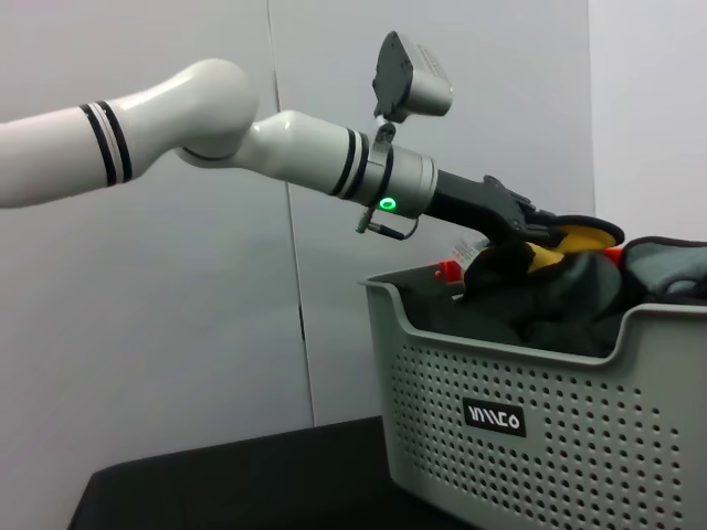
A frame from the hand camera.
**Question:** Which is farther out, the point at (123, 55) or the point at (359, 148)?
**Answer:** the point at (123, 55)

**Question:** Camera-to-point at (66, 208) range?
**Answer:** approximately 0.70 meters

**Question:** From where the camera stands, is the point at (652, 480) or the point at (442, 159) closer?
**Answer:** the point at (652, 480)

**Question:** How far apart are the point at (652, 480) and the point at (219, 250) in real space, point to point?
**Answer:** approximately 0.50 meters

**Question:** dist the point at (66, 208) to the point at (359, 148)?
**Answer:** approximately 0.38 meters

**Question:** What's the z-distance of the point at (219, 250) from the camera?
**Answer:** approximately 0.74 meters

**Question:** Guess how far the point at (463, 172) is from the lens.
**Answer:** approximately 0.81 meters

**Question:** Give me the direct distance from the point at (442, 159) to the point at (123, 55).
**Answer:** approximately 0.37 meters

